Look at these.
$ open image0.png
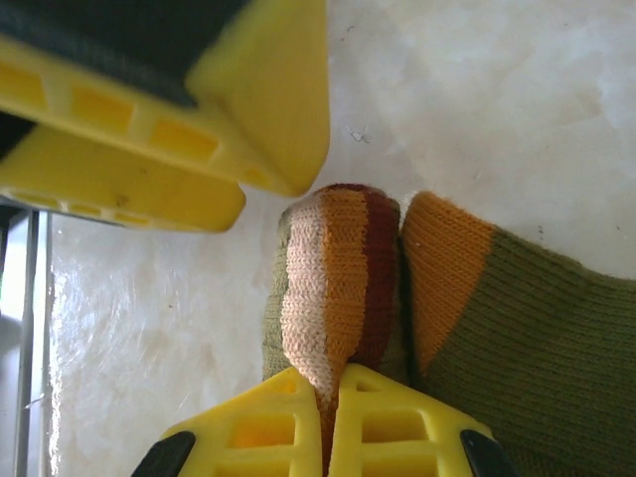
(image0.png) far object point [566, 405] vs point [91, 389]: point [91, 389]
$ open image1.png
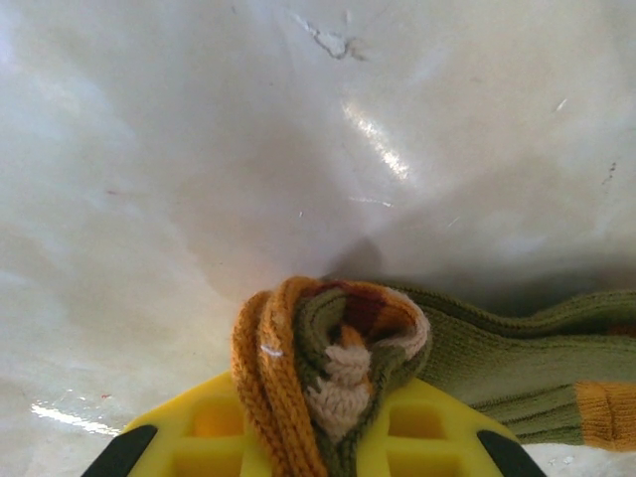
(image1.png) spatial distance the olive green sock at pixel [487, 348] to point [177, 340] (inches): 3.2
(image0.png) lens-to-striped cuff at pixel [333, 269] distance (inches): 3.3
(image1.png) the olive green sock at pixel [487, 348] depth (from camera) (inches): 4.1
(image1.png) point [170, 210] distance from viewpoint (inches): 2.9
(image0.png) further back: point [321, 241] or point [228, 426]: point [321, 241]
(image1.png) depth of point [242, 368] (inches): 2.7
